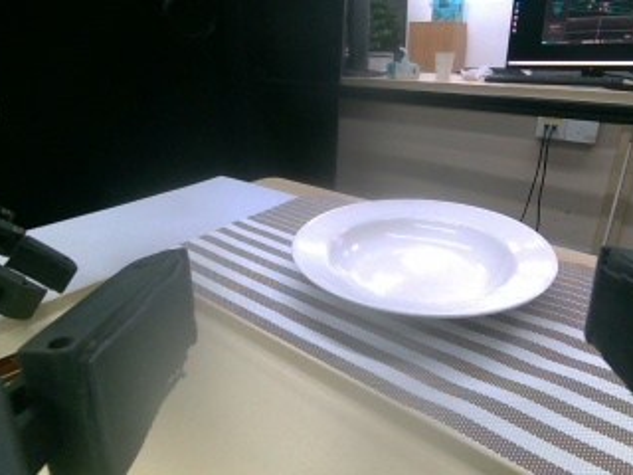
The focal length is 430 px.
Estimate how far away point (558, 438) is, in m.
0.220
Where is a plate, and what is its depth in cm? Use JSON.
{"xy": [418, 258], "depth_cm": 39.1}
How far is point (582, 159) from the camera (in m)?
1.326
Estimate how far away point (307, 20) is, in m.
1.303
